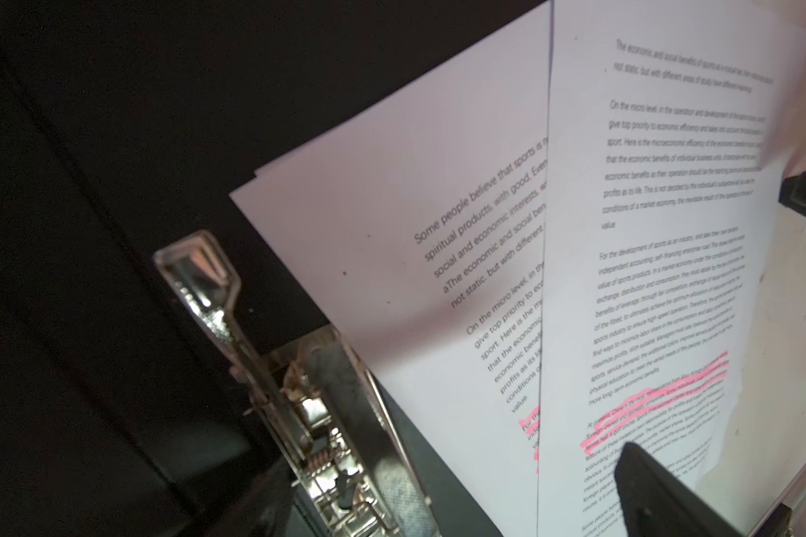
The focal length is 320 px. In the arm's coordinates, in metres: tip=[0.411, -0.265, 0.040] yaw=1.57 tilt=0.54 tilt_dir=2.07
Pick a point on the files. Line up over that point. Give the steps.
Files: pixel (660, 250)
Where the gripper would land: (412, 418)
Error right in the picture ≈ 0.138 m
Error up in the picture ≈ 0.050 m
Picture right, in the arm's axes = (cos(yaw), sin(yaw)) = (cos(1.57), sin(1.57)) = (0.001, 1.000)
Picture up, in the arm's axes = (-sin(yaw), cos(yaw)) = (-1.000, 0.001)
Move = error right × picture right + error up × picture up = 0.138 × (0.001, 1.000) + 0.050 × (-1.000, 0.001) = (-0.050, 0.138) m
Target = tip + move = (0.411, -0.265) + (-0.050, 0.138) = (0.361, -0.127) m
Length of the move = √((-0.050)² + 0.138²) = 0.147 m
Lined up before the move (within 0.02 m)? 0.147 ≥ 0.02, so no
